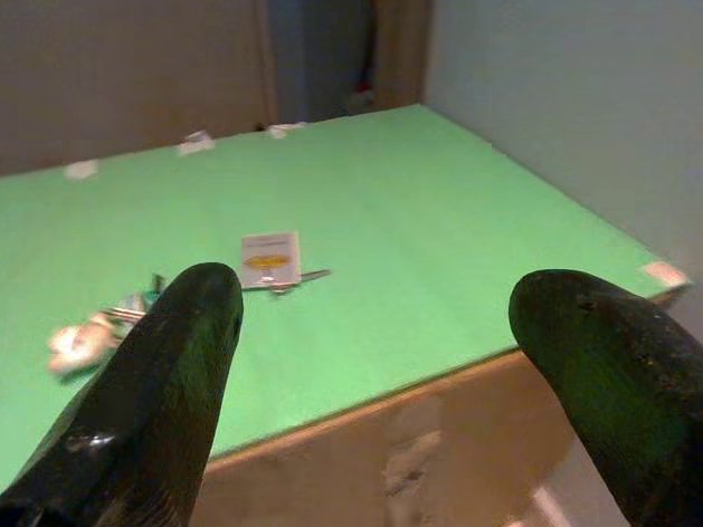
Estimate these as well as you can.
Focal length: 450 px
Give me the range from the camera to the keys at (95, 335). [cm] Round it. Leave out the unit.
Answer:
31
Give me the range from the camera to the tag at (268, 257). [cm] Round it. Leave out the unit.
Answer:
40
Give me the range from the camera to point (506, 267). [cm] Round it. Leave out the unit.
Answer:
40
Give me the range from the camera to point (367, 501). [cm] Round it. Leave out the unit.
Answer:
40
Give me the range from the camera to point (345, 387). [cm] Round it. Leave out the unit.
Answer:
30
